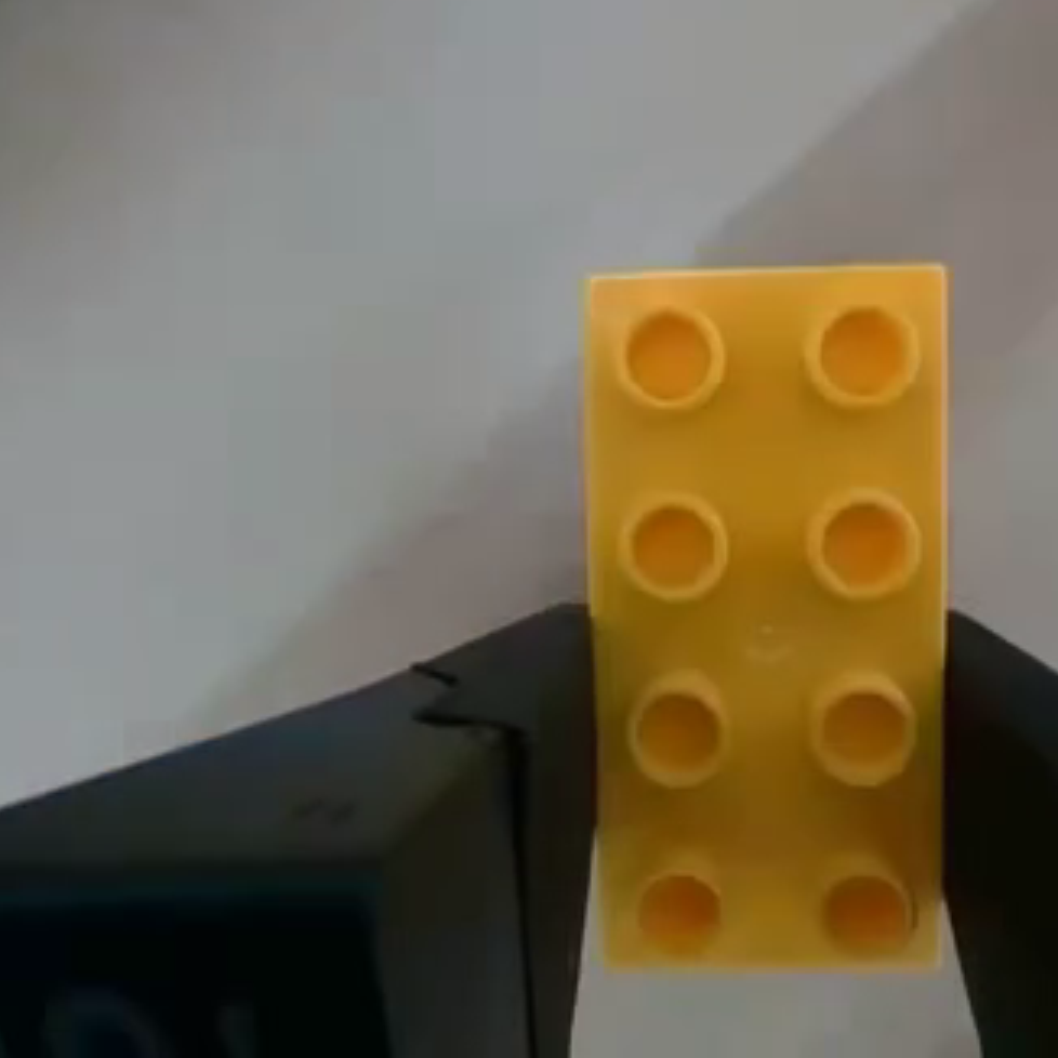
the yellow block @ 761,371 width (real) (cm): 3.2
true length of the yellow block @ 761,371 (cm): 6.5
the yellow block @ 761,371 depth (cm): 9.6
